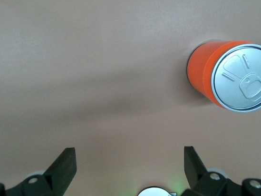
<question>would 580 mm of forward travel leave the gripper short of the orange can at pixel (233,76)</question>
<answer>no</answer>
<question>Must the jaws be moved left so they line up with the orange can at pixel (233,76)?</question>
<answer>no</answer>
